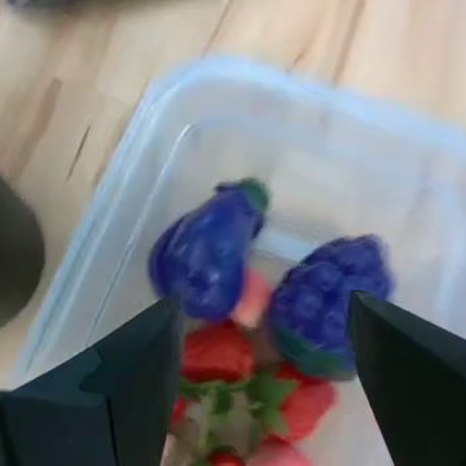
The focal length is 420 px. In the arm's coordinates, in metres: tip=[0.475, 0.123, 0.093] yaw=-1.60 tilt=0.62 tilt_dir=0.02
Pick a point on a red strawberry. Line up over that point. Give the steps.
Red strawberry: pixel (218, 360)
Going straight down, the gripper lands at: (255, 324)
Gap right in the image ≈ -0.015 m
Gap up in the image ≈ -0.014 m
Image right, in the arm's axes = (cos(yaw), sin(yaw)) = (cos(-1.60), sin(-1.60)) = (-0.029, -1.000)
Image up, in the arm's axes = (-sin(yaw), cos(yaw)) = (1.000, -0.029)
Move = gap right × image right + gap up × image up = -0.015 × (-0.029, -1.000) + (-0.014) × (1.000, -0.029) = (-0.014, 0.015) m
Goal = tip + move = (0.475, 0.123) + (-0.014, 0.015) = (0.461, 0.138) m
Distance to move = √((-0.014)² + 0.015²) = 0.021 m
Lined up to begin with (within 0.02 m)? 0.021 ≥ 0.02, so no
